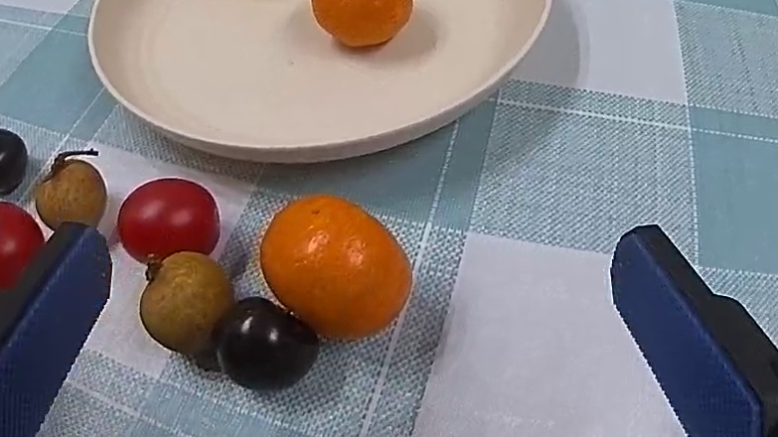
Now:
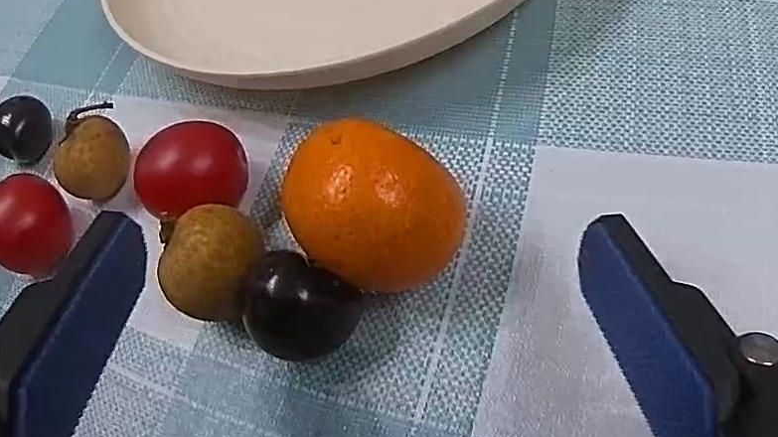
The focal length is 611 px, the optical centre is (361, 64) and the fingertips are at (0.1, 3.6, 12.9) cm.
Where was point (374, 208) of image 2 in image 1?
[345, 269]
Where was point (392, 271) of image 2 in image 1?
[352, 322]
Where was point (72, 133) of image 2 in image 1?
[58, 174]
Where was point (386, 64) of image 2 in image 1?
[347, 150]
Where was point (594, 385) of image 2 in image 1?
[508, 427]
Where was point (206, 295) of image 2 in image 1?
[186, 330]
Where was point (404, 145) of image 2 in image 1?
[369, 220]
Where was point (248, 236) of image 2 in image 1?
[223, 283]
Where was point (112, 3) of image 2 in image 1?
[99, 56]
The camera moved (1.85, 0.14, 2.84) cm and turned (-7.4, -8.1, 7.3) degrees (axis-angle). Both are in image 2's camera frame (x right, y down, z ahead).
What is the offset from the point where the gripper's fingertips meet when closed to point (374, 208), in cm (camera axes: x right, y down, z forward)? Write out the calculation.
Match in image 1: (345, 269)
Lens distortion: small
With the camera's turn undone = (345, 269) rotated by (7.4, 8.1, -7.3) degrees = (451, 181)
Shift in x = 451 - 374 = 77 px
Pixels from centre = 451 - 361 = 90 px
Depth = (focal length × move right - pixels from centre × move ahead) / shift = (611 × 1.85 - 90 × 2.84) / 77 = (1130.35 - 255.6) / 77 = 874.75 / 77 = 11.4 cm
Right of the camera = (x - centre x) × depth / focal length = (374 - 361) × 11.4 / 611 = 0.2 cm
Down from the camera = (y - centre y) × depth / focal length = (208 - 64) × 11.4 / 611 = 2.7 cm
Offset = (right, down, depth) - fingertips = (0.2, 2.7, 11.4) - (0.1, 3.6, 12.9) = (0.1, -0.9, -1.5) cm
Between the fingers? maybe
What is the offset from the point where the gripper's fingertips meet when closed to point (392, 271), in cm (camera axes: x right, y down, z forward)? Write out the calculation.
Match in image 1: (352, 322)
Lens distortion: large, but it has little effect on this depth
With the camera's turn undone = (352, 322) rotated by (7.4, 8.1, -7.3) degrees = (464, 229)
Shift in x = 464 - 392 = 72 px
Pixels from centre = 464 - 361 = 103 px
Depth = (focal length × move right - pixels from centre × move ahead) / shift = (611 × 1.85 - 103 × 2.84) / 72 = (1130.35 - 292.52) / 72 = 837.83 / 72 = 11.6 cm
Right of the camera ≈ 0.6 cm
Down from the camera ≈ 4.1 cm
Offset = (right, down, depth) - fingertips = (0.6, 4.1, 11.6) - (0.1, 3.6, 12.9) = (0.5, 0.5, -1.3) cm
Between the fingers? yes
